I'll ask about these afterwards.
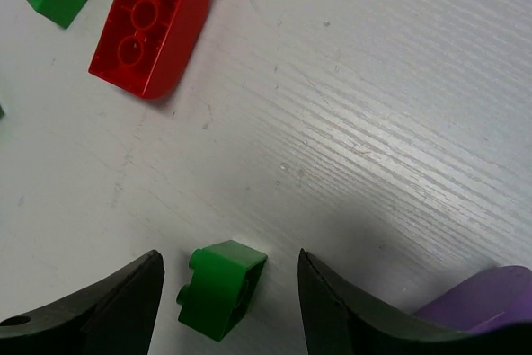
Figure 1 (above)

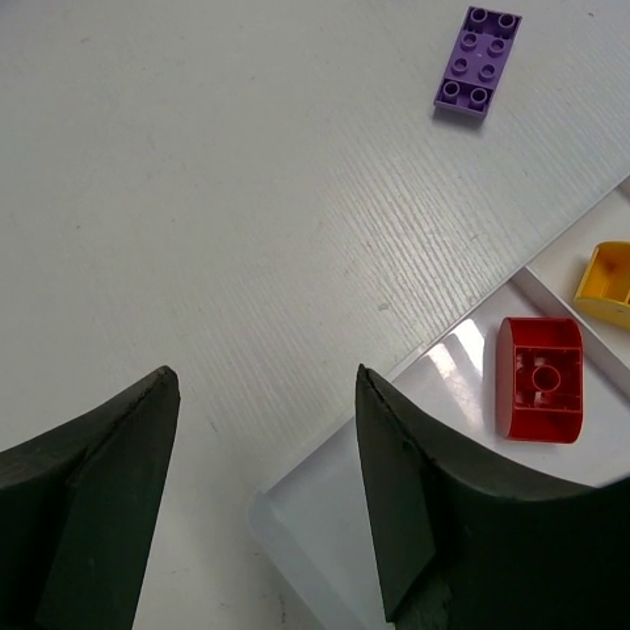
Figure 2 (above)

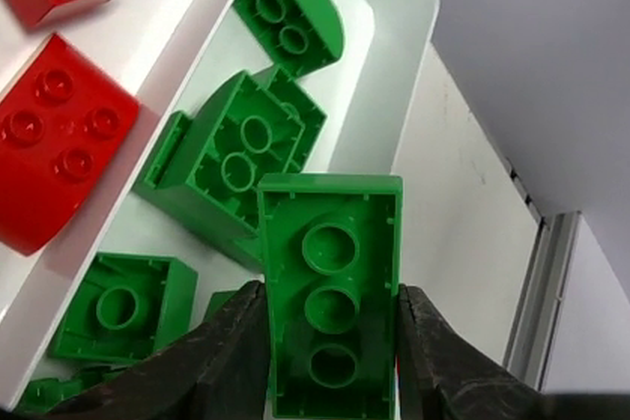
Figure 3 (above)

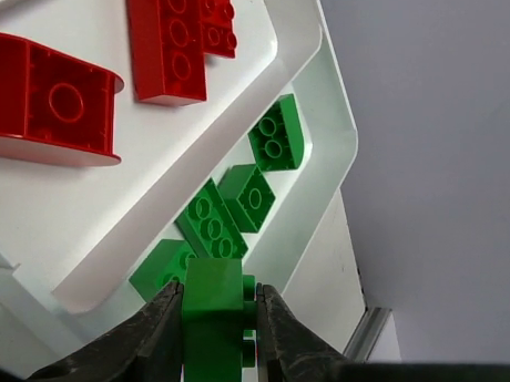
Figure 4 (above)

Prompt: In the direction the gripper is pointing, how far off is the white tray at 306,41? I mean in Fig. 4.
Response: It's 22.7cm.

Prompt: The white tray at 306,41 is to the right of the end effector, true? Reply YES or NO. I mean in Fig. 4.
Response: YES

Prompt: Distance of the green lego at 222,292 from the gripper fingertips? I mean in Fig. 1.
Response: Distance is 2.1cm.

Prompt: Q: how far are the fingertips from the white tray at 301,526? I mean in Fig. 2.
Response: I estimate 18.7cm.

